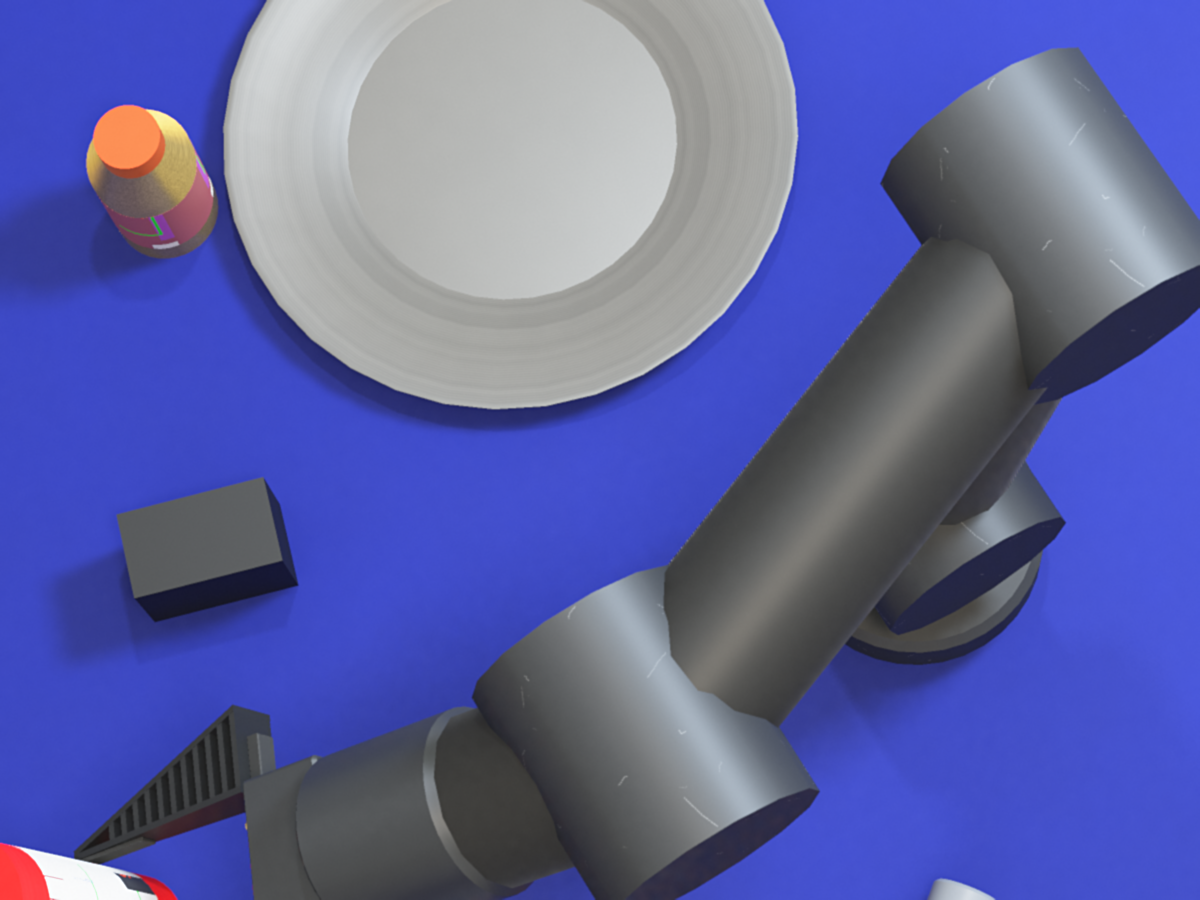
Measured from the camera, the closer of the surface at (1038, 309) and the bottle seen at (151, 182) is the surface at (1038, 309).
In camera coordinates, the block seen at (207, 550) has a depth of one hundred sixty-four centimetres.
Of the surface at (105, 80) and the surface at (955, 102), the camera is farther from the surface at (105, 80).
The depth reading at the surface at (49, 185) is one hundred seventy-four centimetres.
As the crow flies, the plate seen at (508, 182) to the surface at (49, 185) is twenty-two centimetres.
